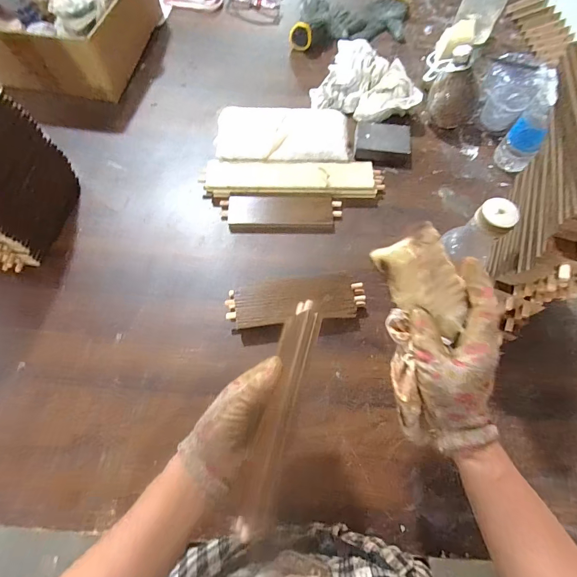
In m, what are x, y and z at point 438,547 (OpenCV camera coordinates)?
(0.183, 0.316, 0.430)

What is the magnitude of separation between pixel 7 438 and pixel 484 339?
57.7 centimetres

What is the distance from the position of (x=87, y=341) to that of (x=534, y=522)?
1.801ft

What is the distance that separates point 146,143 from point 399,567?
735 millimetres

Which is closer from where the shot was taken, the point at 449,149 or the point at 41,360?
the point at 41,360

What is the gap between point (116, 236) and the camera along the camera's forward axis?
584 mm

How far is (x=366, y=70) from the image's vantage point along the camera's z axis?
689 mm

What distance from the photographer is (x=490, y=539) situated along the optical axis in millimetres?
300

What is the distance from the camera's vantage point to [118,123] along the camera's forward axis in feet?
2.279

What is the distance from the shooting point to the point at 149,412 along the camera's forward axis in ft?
1.560

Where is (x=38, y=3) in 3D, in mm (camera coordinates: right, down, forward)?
(-465, -530, 654)

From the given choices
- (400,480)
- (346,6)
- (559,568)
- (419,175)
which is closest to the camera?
(559,568)

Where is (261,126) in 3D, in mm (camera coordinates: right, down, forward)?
(-46, -277, 602)

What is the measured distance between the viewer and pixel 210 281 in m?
0.553

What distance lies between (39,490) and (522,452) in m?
0.626

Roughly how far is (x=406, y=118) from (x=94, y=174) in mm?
594

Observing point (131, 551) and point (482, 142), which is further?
point (482, 142)

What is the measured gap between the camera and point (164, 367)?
1.630 feet

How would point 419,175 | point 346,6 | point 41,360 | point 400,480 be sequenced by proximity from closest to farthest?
point 400,480
point 41,360
point 419,175
point 346,6

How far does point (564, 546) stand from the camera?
274mm

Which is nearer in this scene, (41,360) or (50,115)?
(41,360)

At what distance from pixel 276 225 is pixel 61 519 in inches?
19.21

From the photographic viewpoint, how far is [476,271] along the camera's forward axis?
0.301m
